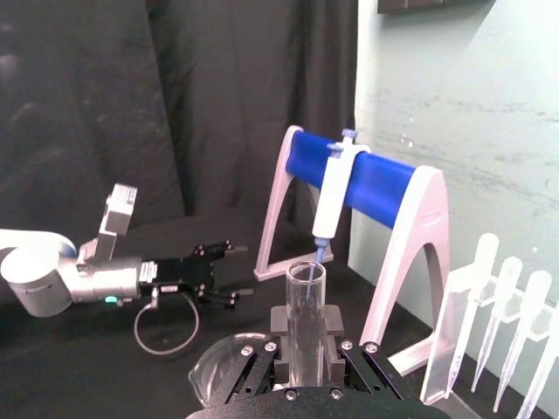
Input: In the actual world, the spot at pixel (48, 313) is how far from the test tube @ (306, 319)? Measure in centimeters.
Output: ~43 cm
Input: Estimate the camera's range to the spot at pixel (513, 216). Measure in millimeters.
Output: About 656 mm from the camera.
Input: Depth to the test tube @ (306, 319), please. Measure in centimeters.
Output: About 14 cm from the camera.
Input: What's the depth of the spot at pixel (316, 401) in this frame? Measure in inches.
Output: 4 in or so.
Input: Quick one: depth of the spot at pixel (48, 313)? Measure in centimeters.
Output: Somewhere near 43 cm.
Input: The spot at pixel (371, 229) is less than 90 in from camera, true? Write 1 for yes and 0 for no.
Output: 1
